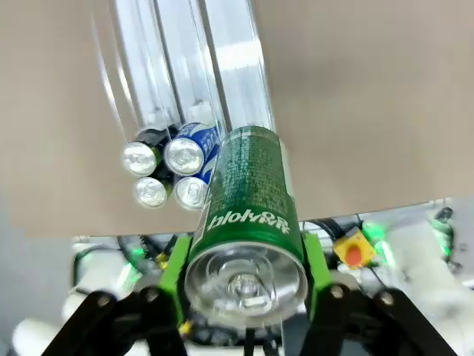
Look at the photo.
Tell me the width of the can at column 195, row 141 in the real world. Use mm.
About 46 mm, judging by the image.

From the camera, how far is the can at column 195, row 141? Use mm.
It's about 400 mm away.

